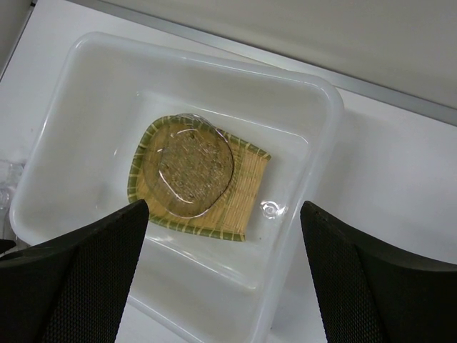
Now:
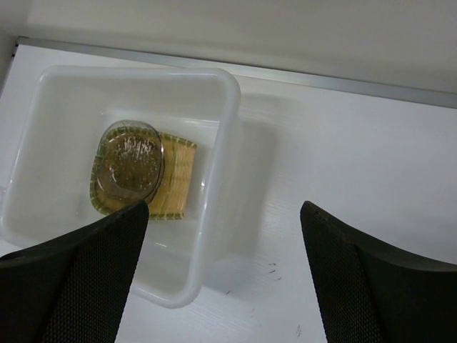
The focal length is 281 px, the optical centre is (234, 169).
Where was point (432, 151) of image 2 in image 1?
out of view
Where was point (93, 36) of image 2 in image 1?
[140, 0]
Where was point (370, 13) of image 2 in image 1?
out of view
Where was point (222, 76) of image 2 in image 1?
[325, 87]
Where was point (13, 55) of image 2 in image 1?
[32, 4]
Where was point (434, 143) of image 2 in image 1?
out of view
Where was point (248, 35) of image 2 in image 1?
[351, 37]
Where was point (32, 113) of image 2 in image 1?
[63, 86]
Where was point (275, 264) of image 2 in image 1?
hidden
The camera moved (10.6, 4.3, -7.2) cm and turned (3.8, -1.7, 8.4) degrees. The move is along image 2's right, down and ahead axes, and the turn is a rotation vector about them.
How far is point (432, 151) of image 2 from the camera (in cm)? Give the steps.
In image 1: out of view, so can't triangulate
Depth by eye ≈ 38.3 cm
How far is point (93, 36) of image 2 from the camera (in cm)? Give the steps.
In image 1: (140, 0)
Lens distortion: small
Corrected for the turn = (140, 0) rotated by (-3.8, 1.7, -8.4) degrees = (131, 40)
Parallax in x = 131 - 93 = 38 px
Pixels from centre = 131 - 234 = -103 px
Depth = (focal length × move right - pixels from centre × move ahead) / parallax = (281 × 10.6 - (-103) × (-7.2)) / 38 = (2978.6 - 741.6) / 38 = 2237 / 38 = 58.9 cm
